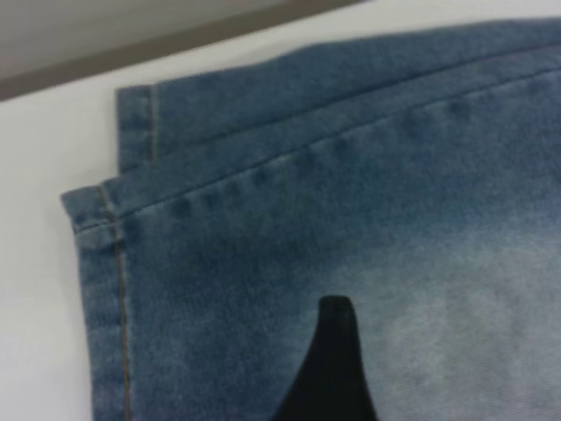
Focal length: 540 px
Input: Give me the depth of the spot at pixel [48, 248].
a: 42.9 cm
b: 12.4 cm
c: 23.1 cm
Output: c
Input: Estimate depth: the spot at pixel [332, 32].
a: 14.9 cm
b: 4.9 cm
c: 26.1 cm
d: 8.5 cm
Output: c
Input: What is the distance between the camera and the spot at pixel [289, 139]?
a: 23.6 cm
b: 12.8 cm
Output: a
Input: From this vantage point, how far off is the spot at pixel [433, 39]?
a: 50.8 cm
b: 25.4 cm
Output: b
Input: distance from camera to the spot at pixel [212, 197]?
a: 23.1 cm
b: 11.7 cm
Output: a
